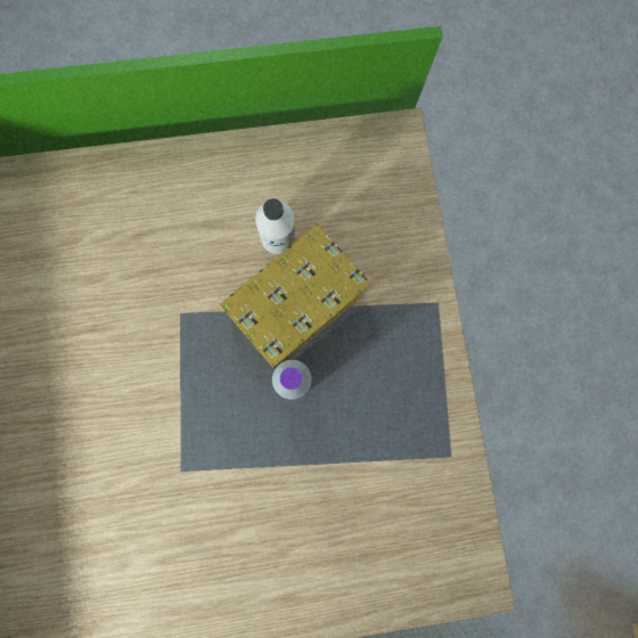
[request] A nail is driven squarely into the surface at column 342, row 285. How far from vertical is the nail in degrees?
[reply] Approximately 0 degrees.
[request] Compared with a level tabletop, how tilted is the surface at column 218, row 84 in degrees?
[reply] Approximately 90 degrees.
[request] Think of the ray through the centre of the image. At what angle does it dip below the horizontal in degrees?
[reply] Approximately 81 degrees.
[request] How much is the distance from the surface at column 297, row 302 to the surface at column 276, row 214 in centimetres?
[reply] Approximately 13.7 cm.
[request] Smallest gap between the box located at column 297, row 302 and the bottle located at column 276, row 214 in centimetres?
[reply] Approximately 1.7 cm.
